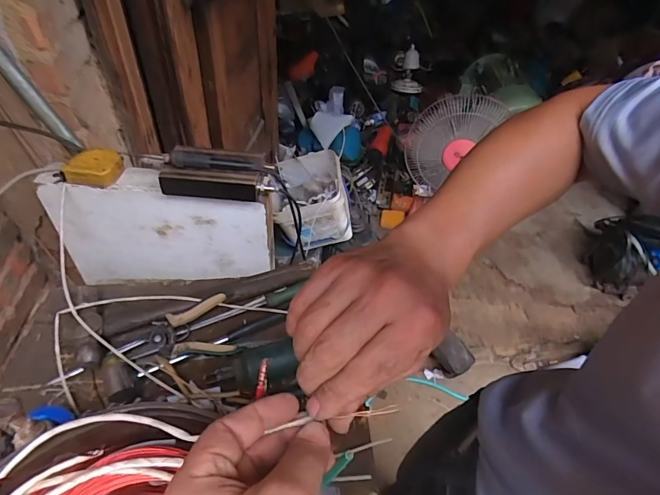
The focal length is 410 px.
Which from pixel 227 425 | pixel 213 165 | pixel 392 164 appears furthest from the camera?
pixel 392 164

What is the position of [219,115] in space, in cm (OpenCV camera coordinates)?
(-28.3, -33.8, 105.3)

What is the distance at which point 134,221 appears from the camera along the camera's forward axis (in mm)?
676

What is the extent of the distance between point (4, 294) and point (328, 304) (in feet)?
2.785

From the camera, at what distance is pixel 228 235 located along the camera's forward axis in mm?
693

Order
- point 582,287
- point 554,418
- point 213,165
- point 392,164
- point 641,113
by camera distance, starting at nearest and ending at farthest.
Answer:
point 641,113
point 554,418
point 213,165
point 582,287
point 392,164

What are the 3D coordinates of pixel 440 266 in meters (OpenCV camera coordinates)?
(0.071, 0.012, 0.266)

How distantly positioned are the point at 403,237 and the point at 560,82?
274.2 cm

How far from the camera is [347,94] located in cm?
198.2

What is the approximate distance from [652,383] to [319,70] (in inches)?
75.98

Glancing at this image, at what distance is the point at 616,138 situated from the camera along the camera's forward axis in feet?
1.024

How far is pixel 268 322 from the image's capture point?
59.6cm

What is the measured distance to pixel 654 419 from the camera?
235 mm

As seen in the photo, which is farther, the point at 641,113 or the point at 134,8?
the point at 134,8

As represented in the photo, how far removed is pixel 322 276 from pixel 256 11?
117.3cm

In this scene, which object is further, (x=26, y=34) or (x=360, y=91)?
(x=360, y=91)

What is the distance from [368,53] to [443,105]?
81.6cm

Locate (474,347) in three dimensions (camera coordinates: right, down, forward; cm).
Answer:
(52.2, 36.2, 149.2)

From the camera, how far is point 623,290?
1616mm

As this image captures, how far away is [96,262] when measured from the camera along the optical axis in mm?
754

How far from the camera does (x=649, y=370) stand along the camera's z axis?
24.5cm

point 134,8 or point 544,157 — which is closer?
point 544,157

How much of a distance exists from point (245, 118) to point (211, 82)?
299 millimetres
